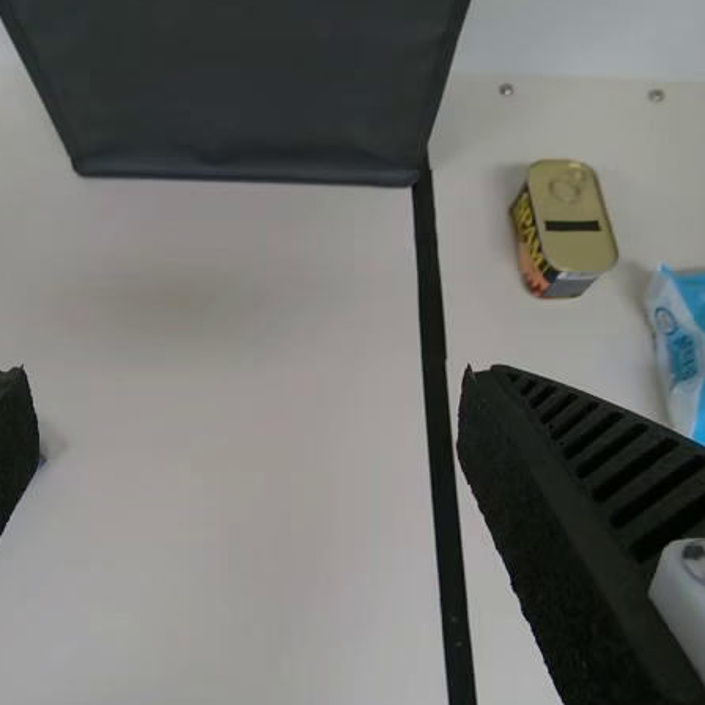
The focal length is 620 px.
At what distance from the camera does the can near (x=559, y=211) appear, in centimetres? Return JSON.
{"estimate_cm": 46.5}
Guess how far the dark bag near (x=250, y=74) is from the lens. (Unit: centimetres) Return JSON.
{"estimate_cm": 43.5}
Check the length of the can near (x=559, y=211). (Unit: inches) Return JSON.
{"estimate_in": 4.3}
